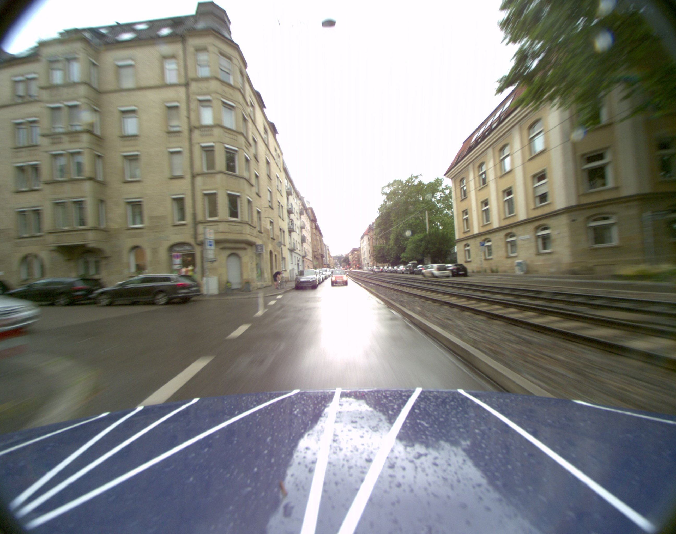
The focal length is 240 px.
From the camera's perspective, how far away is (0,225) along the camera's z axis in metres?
16.9

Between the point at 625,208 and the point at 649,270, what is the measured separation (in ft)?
20.0

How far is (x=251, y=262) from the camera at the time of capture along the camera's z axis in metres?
17.8

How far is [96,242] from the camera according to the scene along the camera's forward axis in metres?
15.6

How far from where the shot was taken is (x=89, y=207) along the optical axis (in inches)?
609

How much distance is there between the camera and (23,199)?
54.9 feet

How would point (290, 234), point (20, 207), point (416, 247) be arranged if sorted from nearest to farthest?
1. point (20, 207)
2. point (290, 234)
3. point (416, 247)

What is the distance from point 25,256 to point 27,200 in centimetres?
397

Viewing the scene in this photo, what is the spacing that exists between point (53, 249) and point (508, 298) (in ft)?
85.6

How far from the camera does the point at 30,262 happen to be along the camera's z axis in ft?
58.3

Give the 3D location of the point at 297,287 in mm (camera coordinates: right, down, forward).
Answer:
(-3438, 1449, 19532)

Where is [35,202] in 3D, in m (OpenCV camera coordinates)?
(-21.40, -4.69, 16.69)

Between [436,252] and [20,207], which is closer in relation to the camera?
[20,207]

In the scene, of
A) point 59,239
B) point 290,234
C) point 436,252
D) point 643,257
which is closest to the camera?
point 643,257

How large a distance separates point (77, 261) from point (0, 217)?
6.63 m

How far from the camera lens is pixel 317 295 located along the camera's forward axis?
49.4 ft

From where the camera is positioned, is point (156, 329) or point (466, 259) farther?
point (466, 259)

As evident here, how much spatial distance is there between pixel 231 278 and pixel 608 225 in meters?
25.9

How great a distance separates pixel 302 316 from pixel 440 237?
114 ft

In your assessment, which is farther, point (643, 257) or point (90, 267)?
point (90, 267)

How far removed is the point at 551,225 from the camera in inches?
708

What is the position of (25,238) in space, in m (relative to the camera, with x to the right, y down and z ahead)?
(-22.13, -2.16, 16.72)

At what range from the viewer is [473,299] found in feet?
30.2
